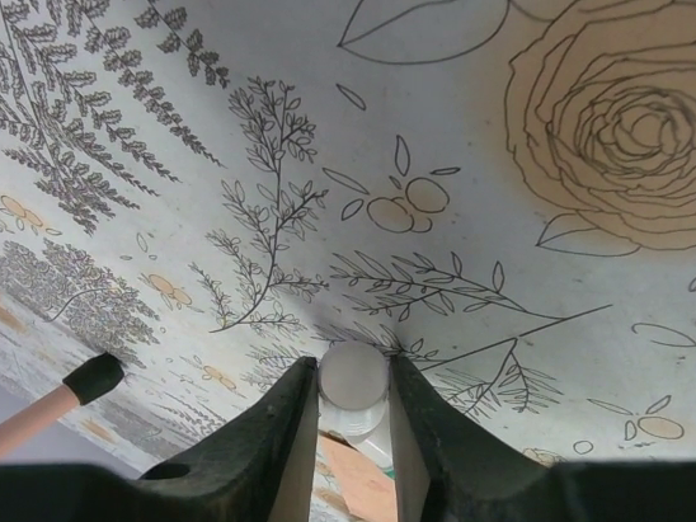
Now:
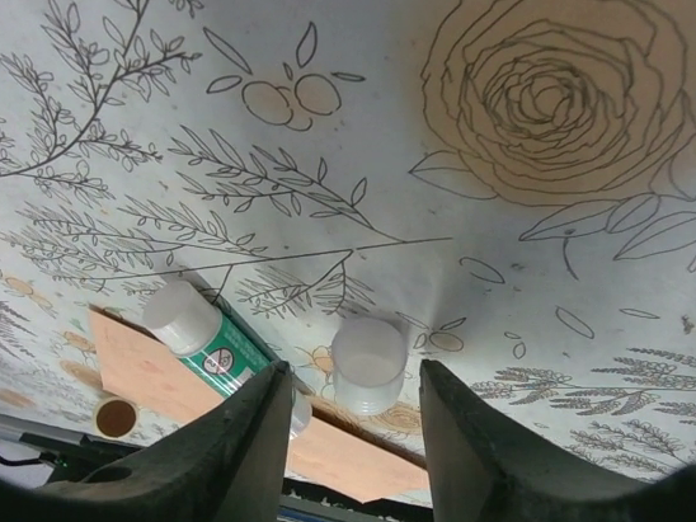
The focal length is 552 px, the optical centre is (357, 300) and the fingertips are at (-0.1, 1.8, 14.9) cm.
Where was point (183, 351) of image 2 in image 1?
[387, 464]
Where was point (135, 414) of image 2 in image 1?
out of view
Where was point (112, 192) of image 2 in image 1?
[303, 324]
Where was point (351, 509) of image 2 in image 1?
out of view
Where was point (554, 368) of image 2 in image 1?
out of view
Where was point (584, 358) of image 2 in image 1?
out of view
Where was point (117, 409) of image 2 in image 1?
out of view
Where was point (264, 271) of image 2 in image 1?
[444, 374]
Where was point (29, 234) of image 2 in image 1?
[259, 372]
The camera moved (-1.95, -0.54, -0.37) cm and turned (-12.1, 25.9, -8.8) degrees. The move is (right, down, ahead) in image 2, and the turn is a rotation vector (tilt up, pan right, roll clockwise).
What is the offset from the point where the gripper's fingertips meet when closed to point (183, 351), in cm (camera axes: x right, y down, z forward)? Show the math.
Match in image 1: (387, 464)
Lens distortion: small
With the camera's turn undone = (387, 464) rotated by (12.1, -25.9, 8.8) degrees = (111, 333)
Shift in x = 111 − 183 = -72 px
Pixels from centre = 111 − 357 = -246 px
Depth = (focal length × move right − pixels from centre × move ahead) / shift = (552 × (-1.95) − (-246) × (-0.37)) / (-72) = (-1076.4 − 91.02) / (-72) = -1167.42 / (-72) = 16.2 cm
Right of the camera = (x − centre x) × depth / focal length = (183 − 357) × 16.2 / 552 = -5.1 cm
Down from the camera = (y − centre y) × depth / focal length = (351 − 300) × 16.2 / 552 = 1.5 cm
From the fingertips = (right, down, depth) − fingertips = (-5.1, 1.5, 16.2) − (-0.1, 1.8, 14.9) = (-5.0, -0.3, 1.3) cm
Between the fingers? no
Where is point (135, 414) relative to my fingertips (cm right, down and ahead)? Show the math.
Match in image 1: out of view, so can't triangulate
Estimated depth ≈ 30.5 cm
Right of the camera = (x − centre x) × depth / focal length = (135 − 357) × 30.5 / 552 = -12.3 cm
Down from the camera = (y − centre y) × depth / focal length = (414 − 300) × 30.5 / 552 = 6.3 cm
From the fingertips = (right, down, depth) − fingertips = (-12.3, 6.3, 30.5) − (-0.1, 1.8, 14.9) = (-12.2, 4.5, 15.6) cm
Between the fingers? no
